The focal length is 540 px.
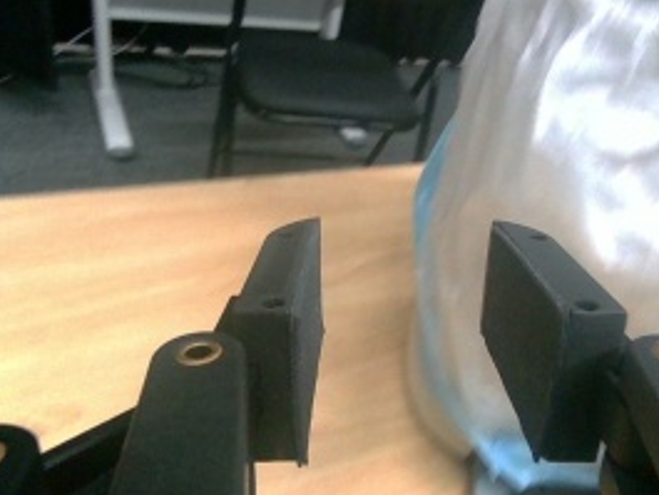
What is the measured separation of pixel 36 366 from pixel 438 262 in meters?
0.225

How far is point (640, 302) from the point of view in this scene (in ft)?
0.546

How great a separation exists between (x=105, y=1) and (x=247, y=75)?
31.04 inches

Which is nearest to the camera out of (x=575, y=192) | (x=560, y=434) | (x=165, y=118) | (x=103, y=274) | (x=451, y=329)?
(x=560, y=434)

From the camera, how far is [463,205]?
0.732 feet

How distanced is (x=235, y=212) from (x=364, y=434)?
213 millimetres

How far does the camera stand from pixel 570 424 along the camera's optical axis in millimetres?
78

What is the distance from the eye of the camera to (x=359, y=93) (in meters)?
1.095

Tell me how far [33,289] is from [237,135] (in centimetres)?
136.7

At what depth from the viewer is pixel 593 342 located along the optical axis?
0.074 metres

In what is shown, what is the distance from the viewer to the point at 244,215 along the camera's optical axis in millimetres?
443

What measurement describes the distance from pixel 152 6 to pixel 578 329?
1845mm

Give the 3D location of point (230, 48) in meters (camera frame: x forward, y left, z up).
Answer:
(1.034, 0.187, 0.378)

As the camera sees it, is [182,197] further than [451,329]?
Yes

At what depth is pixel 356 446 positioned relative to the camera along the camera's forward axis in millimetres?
301

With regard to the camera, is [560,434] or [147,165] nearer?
[560,434]

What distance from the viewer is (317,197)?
48.2 centimetres

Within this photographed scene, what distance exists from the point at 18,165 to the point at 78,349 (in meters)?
1.312

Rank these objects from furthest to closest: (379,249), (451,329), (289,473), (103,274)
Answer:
(379,249) → (103,274) → (289,473) → (451,329)

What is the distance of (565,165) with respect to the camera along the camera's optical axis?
0.164m

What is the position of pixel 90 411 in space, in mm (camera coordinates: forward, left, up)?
(288, 125, -86)

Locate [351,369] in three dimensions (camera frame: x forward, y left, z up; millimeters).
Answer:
(342, -15, -77)

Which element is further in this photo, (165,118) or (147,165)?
(165,118)
